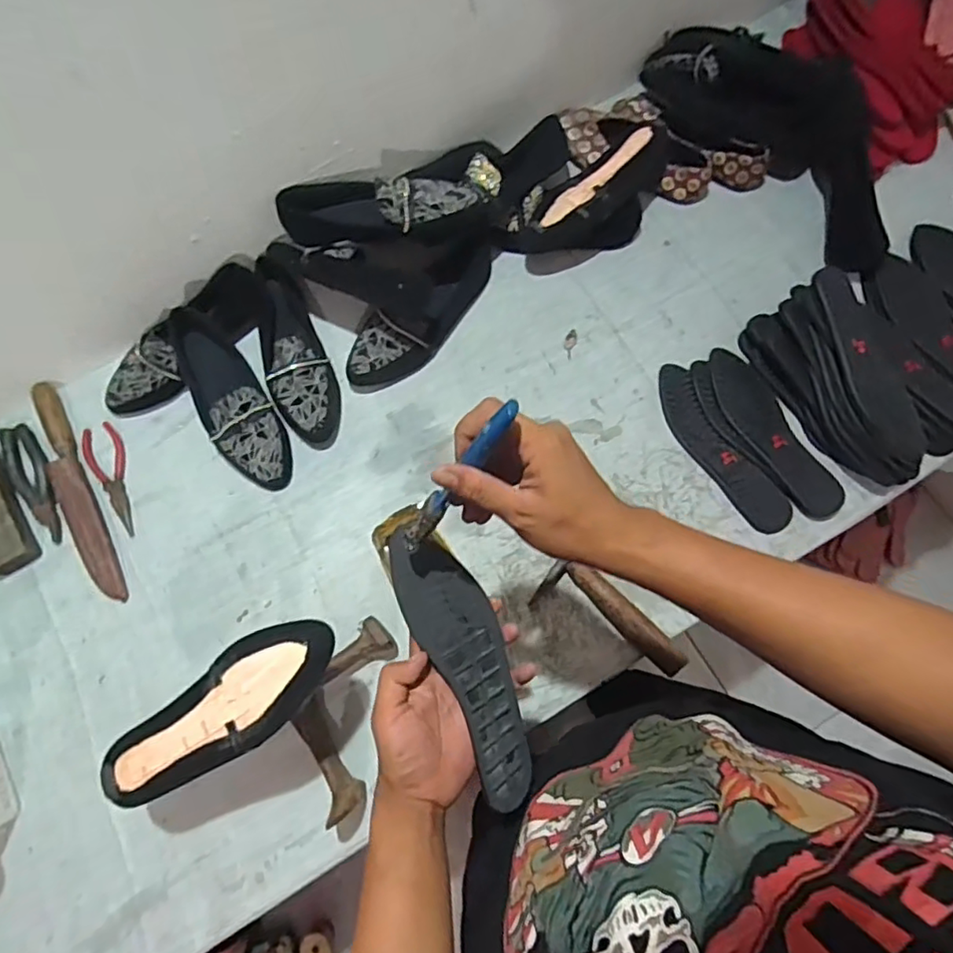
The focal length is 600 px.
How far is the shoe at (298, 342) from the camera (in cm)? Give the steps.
Opposite edges: (255, 261), (328, 447)
Actual size across the view ~ 26.1 cm
Apparent size = sqrt((328 - 255)**2 + (447 - 261)**2) = 200 px
Distance from the camera = focal length * actual size / apparent size = 600 * 26.1 / 200 = 78.3 cm
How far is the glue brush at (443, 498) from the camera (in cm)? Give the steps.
Opposite edges: (517, 401), (408, 544)
Actual size across the view ~ 12.1 cm
Apparent size = sqrt((517 - 408)**2 + (544 - 401)**2) = 180 px
Distance from the camera = focal length * actual size / apparent size = 600 * 12.1 / 180 = 40.3 cm
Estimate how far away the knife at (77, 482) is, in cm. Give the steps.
Opposite edges: (35, 383), (113, 600)
Actual size across the view ~ 29.0 cm
Apparent size = sqrt((113 - 35)**2 + (600 - 383)**2) = 231 px
Distance from the camera = focal length * actual size / apparent size = 600 * 29.0 / 231 = 75.3 cm
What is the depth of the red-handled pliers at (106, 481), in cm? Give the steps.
Opposite edges: (105, 422), (132, 537)
Actual size across the view ~ 15.3 cm
Apparent size = sqrt((132 - 105)**2 + (537 - 422)**2) = 118 px
Distance from the camera = focal length * actual size / apparent size = 600 * 15.3 / 118 = 77.8 cm
